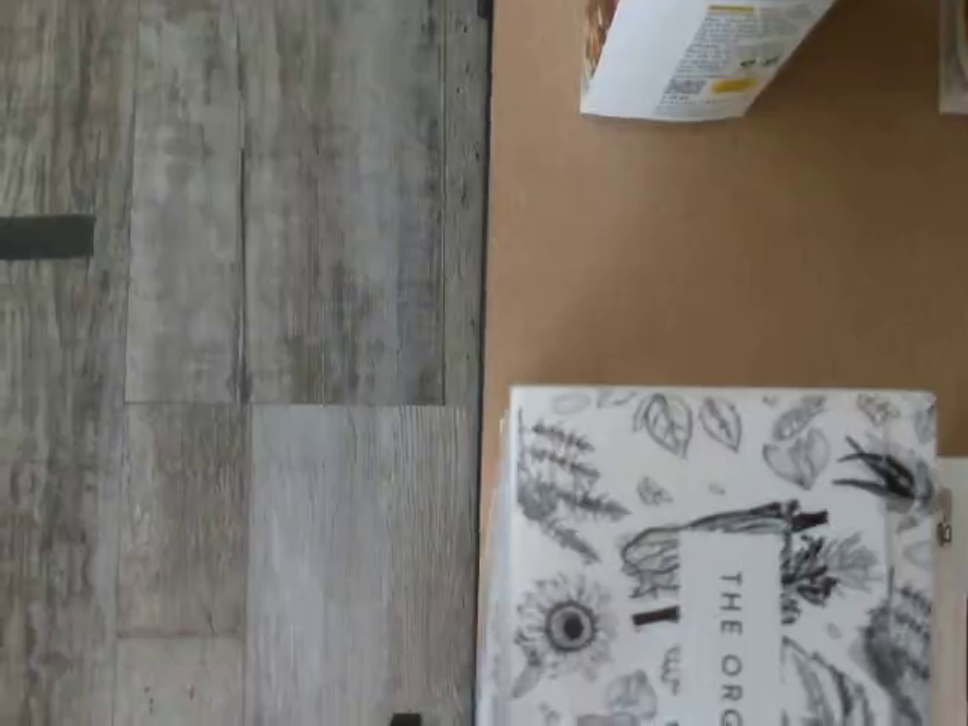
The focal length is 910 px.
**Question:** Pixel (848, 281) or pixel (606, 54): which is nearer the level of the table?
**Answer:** pixel (848, 281)

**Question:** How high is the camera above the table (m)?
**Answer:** 0.318 m

